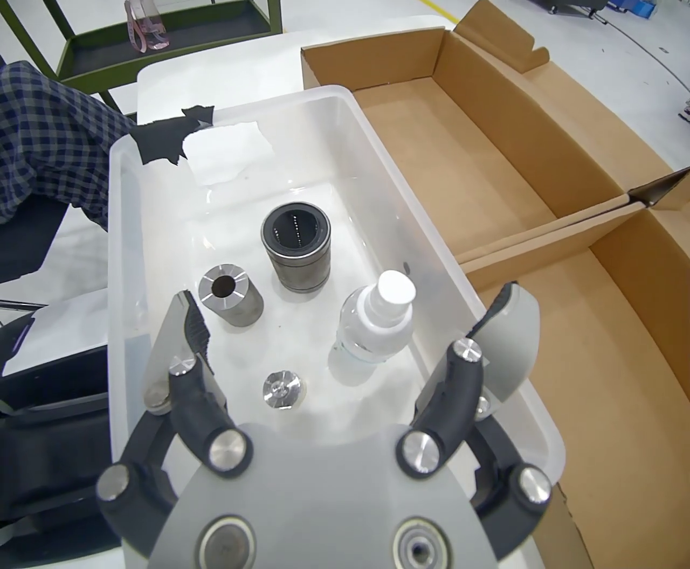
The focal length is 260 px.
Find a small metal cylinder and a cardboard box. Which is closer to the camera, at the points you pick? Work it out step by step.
Small metal cylinder: pixel (295, 231), depth ≈ 21.4 cm
Cardboard box: pixel (521, 168), depth ≈ 30.1 cm
Compare the depths: 21.4 < 30.1
Answer: small metal cylinder
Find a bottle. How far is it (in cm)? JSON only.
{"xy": [144, 24], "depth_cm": 74.6}
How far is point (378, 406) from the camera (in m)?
0.209
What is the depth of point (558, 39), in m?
1.916
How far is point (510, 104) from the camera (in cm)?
28.8
